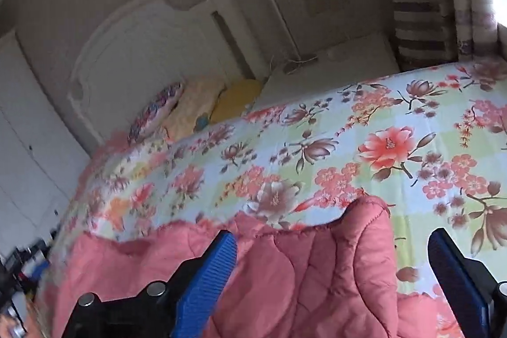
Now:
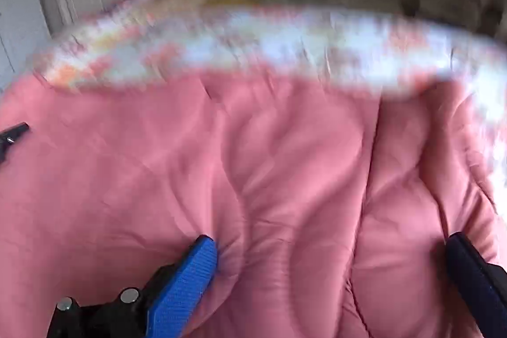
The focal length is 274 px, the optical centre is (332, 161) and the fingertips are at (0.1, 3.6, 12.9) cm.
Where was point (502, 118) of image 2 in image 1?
[456, 155]
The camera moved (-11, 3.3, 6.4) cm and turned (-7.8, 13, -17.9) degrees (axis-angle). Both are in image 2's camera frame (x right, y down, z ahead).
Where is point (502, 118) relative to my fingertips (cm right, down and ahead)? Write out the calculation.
Match in image 1: (456, 155)
Lens distortion: too large to triangulate
Depth ~ 26.0 cm
Right of the camera ~ 18.9 cm
Down from the camera ~ -4.9 cm
From the fingertips = (right, down, depth) - fingertips = (18.9, -4.9, 26.0) - (0.1, 3.6, 12.9) = (18.8, -8.5, 13.1) cm
Between the fingers? no
